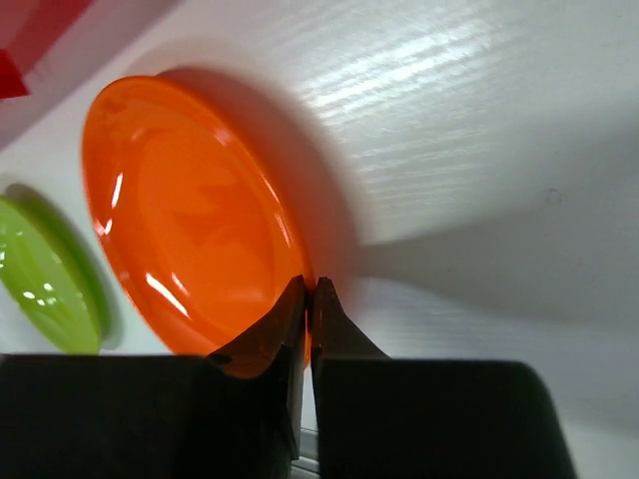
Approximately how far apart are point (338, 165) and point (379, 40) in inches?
1.65

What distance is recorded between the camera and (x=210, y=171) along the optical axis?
16.7cm

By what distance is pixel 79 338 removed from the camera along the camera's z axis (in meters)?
0.318

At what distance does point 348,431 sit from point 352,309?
135 mm

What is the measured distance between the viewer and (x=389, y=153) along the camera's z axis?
4.97 inches

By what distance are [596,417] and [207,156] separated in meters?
0.171

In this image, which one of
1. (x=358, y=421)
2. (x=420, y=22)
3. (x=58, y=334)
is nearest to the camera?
(x=358, y=421)

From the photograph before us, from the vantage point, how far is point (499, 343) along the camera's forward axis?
0.135 metres

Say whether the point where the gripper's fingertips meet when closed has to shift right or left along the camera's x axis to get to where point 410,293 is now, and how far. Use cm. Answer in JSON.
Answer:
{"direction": "right", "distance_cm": 3.6}

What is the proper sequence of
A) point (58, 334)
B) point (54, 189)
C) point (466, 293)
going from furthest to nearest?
point (58, 334), point (54, 189), point (466, 293)

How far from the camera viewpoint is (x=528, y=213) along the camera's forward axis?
0.112 meters

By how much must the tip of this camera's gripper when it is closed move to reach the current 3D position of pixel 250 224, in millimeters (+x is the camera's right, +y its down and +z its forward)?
(-28, -25, 19)

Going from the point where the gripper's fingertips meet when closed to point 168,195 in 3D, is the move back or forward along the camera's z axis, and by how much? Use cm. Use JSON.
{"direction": "forward", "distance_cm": 4.1}

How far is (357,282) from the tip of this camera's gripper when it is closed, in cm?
1.9

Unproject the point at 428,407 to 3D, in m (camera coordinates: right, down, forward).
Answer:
(0.008, 0.014, 0.031)

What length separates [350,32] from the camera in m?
0.116

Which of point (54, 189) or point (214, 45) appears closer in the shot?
point (214, 45)

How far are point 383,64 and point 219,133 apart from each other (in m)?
0.068

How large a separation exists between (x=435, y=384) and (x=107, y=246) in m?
0.231

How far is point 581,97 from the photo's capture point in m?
0.094

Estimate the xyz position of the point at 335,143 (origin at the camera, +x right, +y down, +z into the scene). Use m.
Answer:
(0.003, -0.032, 0.135)

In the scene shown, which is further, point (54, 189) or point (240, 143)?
point (54, 189)

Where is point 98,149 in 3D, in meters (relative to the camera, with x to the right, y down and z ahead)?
(-0.112, -0.043, 0.189)

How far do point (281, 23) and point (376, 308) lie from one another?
0.109 meters

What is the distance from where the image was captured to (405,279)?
0.144 metres

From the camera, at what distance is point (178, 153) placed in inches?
6.80

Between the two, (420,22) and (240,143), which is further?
(240,143)
